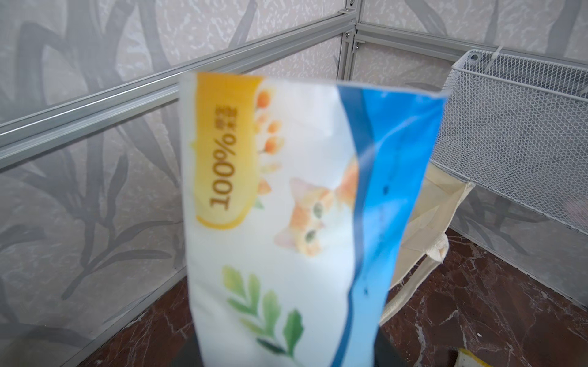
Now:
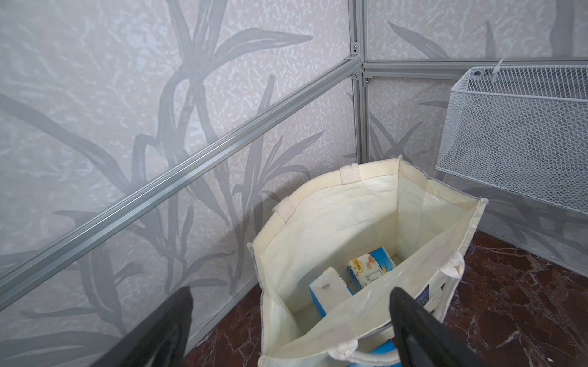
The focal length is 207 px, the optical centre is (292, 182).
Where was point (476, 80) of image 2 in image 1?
[471, 65]
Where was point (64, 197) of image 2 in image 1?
out of view
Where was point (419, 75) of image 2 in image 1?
[414, 49]
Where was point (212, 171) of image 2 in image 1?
[159, 113]
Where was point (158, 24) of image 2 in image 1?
out of view
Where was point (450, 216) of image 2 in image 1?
[431, 202]
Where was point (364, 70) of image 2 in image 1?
[356, 31]
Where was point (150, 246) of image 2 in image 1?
[55, 203]
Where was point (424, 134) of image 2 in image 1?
hidden
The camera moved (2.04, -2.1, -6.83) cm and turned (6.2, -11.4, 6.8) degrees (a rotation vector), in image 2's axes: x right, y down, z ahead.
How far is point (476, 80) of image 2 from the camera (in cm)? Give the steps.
Match in image 1: (471, 65)
Lens distortion: small, but non-square pixels can throw off triangulation
Depth by eye ≈ 40.6 cm
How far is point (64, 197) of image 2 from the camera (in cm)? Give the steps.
Match in image 1: out of view, so can't triangulate
Depth by eye ≈ 30.2 cm
